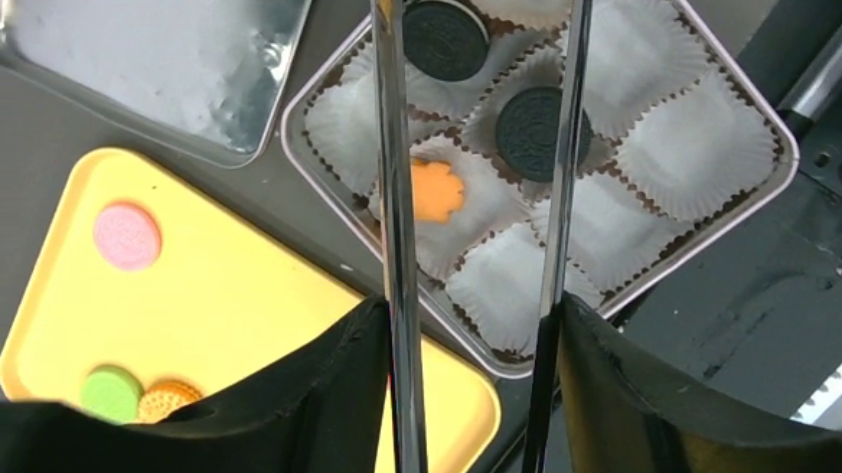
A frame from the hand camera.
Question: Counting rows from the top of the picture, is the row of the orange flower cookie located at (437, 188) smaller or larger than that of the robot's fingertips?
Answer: smaller

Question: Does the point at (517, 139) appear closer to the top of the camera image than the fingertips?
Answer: yes

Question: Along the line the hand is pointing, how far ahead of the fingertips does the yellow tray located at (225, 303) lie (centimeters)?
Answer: 11.8 centimeters

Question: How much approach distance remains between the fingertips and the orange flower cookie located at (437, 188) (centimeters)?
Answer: 13.3 centimeters

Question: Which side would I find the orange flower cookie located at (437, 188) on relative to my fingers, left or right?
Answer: left

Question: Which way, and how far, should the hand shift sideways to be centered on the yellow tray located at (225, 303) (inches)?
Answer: 6.3 inches to the left

